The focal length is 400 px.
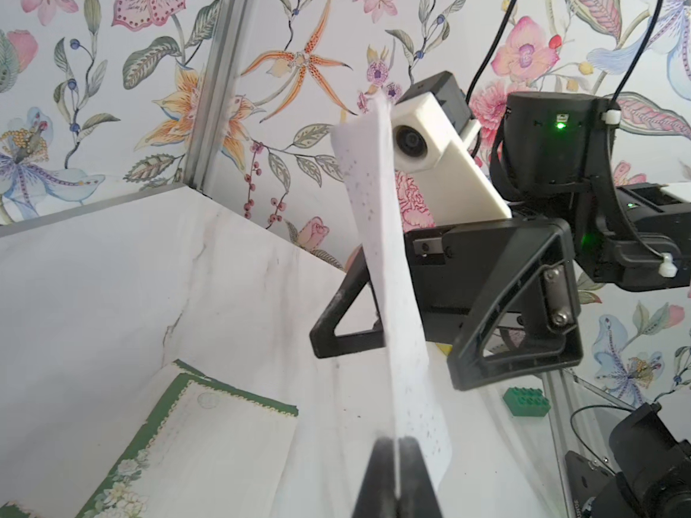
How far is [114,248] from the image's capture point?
0.556 m

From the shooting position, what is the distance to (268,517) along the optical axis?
344 millimetres

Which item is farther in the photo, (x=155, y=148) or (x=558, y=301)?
(x=155, y=148)

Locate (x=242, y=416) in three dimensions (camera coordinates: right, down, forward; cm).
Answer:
(-9.4, 14.0, 40.8)

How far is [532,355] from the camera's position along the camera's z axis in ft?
0.554

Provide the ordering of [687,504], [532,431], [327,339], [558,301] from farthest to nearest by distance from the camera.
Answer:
1. [532,431]
2. [687,504]
3. [327,339]
4. [558,301]

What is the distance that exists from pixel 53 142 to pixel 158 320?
285 mm

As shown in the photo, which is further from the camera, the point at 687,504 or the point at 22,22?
the point at 22,22

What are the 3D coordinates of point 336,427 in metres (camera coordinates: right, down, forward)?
(-0.006, 0.166, 0.438)

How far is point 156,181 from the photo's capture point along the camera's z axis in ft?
2.506

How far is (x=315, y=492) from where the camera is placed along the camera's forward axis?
374mm

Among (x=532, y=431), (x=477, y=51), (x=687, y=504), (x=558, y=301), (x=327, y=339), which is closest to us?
(x=558, y=301)

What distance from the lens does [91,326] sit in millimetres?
444

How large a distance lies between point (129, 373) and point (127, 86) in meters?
0.414

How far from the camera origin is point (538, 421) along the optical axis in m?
0.556

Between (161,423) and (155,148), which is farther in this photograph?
(155,148)

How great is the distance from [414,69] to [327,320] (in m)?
0.546

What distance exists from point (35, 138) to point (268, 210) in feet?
1.170

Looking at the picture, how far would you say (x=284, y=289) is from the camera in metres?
0.608

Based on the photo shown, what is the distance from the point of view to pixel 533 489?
1.483 ft

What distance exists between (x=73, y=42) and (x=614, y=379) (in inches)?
37.26

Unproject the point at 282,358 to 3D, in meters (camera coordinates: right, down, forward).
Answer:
(-0.070, 0.109, 0.494)

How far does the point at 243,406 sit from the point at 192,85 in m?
0.548
